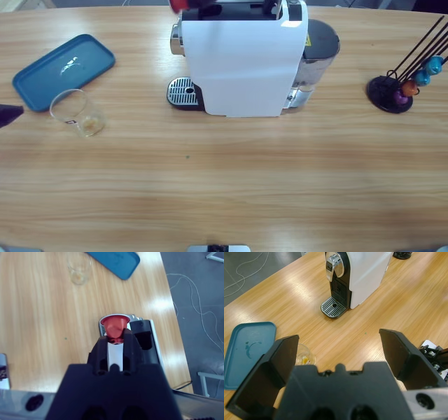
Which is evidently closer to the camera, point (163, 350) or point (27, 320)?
point (27, 320)

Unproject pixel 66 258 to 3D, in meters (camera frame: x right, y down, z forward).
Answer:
(-0.173, -0.297, 0.418)

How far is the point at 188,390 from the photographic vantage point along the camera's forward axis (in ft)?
1.575

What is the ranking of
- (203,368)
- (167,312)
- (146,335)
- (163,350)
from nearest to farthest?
(146,335) → (163,350) → (167,312) → (203,368)

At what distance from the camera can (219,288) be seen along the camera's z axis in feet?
6.435

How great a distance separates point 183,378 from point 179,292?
1596mm

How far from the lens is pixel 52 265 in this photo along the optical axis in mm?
398

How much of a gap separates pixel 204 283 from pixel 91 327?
2.439 m

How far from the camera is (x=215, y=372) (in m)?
1.586

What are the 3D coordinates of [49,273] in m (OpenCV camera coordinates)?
(-0.221, -0.220, 0.390)

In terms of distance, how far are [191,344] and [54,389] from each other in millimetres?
1806

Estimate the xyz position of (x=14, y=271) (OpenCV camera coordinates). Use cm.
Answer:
(-32.7, -21.7, 35.8)

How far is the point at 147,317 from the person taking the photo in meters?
0.480

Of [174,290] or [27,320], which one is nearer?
[27,320]

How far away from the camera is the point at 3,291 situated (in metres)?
0.338

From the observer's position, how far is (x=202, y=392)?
4.770 ft

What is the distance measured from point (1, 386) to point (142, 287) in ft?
2.041

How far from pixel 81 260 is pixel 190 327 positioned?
1747 millimetres

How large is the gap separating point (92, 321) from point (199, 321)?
1.926m

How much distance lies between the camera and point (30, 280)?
1.206 ft

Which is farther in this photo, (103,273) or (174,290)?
(174,290)

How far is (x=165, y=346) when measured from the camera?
48.4 centimetres

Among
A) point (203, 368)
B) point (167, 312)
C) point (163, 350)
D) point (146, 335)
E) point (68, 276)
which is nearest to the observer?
point (146, 335)
